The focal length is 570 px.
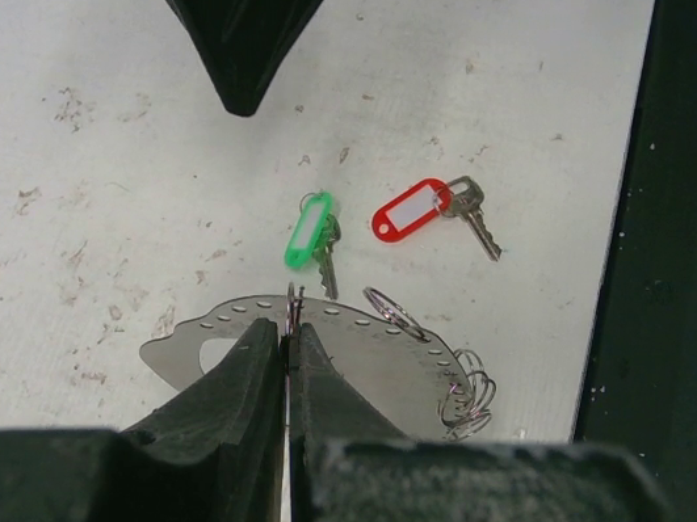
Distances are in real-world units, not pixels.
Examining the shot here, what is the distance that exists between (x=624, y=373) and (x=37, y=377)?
1.058 ft

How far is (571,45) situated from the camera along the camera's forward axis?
1.187 feet

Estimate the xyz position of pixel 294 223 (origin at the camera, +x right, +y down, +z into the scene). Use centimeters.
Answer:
(-3.2, -2.2, 33.6)

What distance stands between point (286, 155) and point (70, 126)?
0.503 ft

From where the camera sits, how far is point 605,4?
1.211 feet

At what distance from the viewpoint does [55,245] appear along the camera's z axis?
13.52 inches

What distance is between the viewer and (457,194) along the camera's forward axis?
0.332m

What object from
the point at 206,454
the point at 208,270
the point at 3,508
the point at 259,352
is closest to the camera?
the point at 3,508

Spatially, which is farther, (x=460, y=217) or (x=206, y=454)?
(x=460, y=217)

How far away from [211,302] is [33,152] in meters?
0.170

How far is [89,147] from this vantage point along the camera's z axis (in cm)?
36.4

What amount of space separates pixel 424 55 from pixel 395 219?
4.53 inches

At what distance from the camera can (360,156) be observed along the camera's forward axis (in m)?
0.347

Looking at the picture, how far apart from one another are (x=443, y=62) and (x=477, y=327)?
0.557 feet

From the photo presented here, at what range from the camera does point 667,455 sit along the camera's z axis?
11.14 inches

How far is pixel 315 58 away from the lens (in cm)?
37.2

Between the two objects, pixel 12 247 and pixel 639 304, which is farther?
pixel 12 247

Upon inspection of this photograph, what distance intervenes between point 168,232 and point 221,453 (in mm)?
293

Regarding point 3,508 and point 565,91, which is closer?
point 3,508

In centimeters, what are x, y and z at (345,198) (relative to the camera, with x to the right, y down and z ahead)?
(-0.2, -3.7, 33.9)

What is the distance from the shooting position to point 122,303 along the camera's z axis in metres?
0.328

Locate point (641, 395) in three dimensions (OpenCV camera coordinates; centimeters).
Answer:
(14.6, 6.8, 29.4)

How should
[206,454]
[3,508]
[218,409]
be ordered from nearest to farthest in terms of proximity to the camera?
[3,508], [206,454], [218,409]
